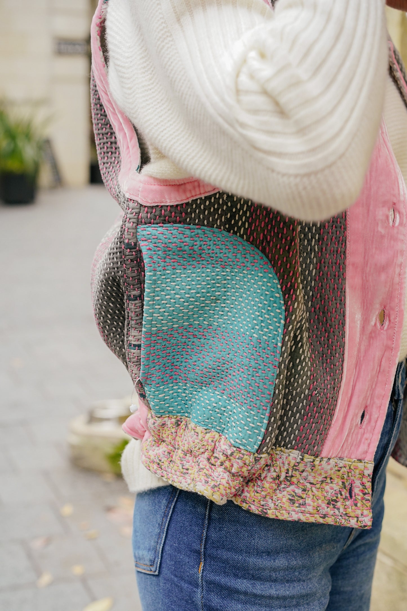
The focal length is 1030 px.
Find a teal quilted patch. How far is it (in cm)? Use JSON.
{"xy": [210, 329], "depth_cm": 105.2}
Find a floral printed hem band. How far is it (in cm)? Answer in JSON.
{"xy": [260, 475], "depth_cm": 105.7}
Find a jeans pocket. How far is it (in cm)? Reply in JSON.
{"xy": [151, 526], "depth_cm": 112.7}
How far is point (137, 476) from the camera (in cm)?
116.2
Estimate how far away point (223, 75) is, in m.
0.868
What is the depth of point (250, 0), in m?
0.907
